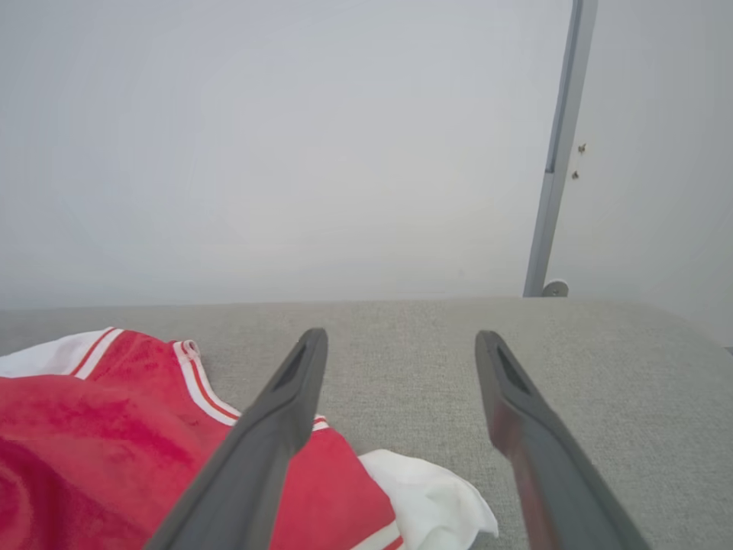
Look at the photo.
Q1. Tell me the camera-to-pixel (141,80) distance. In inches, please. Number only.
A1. 17.8

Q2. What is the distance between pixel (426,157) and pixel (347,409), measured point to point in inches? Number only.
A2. 13.2

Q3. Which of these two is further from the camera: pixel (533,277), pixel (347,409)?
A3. pixel (533,277)

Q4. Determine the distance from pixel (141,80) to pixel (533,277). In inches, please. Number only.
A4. 23.3

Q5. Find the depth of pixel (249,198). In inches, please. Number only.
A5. 20.3

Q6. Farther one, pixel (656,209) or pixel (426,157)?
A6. pixel (656,209)

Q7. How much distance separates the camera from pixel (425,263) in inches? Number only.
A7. 21.7

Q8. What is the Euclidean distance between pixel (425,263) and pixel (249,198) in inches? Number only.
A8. 10.2

